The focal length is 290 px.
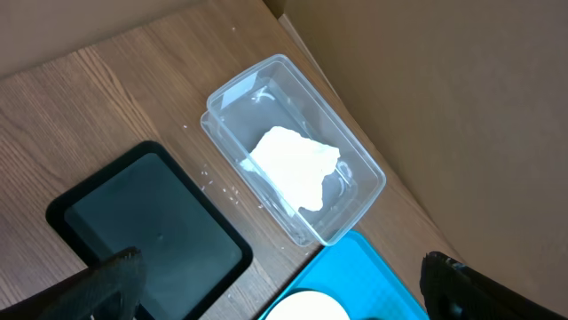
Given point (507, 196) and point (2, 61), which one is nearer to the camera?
point (2, 61)

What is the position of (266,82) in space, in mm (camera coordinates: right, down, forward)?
(-40, -161, 593)

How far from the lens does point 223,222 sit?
20.14 inches

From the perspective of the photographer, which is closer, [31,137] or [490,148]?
[31,137]

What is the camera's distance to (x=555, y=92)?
0.384m

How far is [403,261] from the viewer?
0.632 metres

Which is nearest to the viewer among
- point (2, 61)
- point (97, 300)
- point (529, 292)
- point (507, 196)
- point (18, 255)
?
point (97, 300)

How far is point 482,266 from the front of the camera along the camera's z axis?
25.45 inches

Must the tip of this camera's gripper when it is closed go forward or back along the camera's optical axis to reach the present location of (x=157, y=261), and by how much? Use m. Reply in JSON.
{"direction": "forward", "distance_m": 0.364}

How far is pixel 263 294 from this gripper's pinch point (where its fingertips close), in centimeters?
46.2

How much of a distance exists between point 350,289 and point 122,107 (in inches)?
21.56

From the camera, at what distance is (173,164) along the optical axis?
20.01 inches

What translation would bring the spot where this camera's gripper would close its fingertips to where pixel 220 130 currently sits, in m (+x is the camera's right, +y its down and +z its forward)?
(-0.112, -0.086, 0.403)

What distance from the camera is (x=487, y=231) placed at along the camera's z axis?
0.586 metres

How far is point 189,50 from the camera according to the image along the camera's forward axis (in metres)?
0.583

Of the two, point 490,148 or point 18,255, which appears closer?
point 18,255

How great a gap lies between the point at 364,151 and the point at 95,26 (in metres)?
0.526

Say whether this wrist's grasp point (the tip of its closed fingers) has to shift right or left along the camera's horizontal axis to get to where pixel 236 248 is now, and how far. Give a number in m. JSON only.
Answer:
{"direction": "left", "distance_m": 0.087}

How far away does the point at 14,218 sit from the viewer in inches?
16.25

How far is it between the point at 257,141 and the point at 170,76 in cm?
20.9

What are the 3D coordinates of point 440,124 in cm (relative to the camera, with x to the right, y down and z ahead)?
(29.1, -6.7, 54.0)

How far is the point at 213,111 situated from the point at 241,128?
0.107 meters

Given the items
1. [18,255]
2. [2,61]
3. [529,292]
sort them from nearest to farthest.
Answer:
[18,255]
[2,61]
[529,292]

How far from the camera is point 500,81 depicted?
42.6cm

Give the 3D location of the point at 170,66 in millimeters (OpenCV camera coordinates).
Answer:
(-225, -184, 561)

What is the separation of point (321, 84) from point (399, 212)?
1.151ft

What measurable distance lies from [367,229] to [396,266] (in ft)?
0.334
